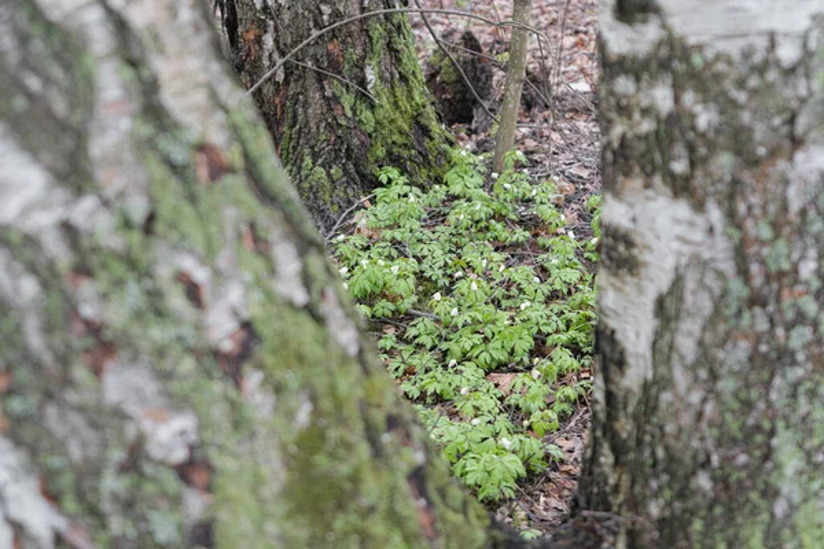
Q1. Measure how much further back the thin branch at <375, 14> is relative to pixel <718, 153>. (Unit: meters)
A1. 1.17

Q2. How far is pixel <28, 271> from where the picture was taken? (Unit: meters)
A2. 1.36

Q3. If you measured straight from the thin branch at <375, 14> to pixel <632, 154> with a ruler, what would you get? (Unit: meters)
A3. 1.29

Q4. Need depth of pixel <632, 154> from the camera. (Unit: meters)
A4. 1.55

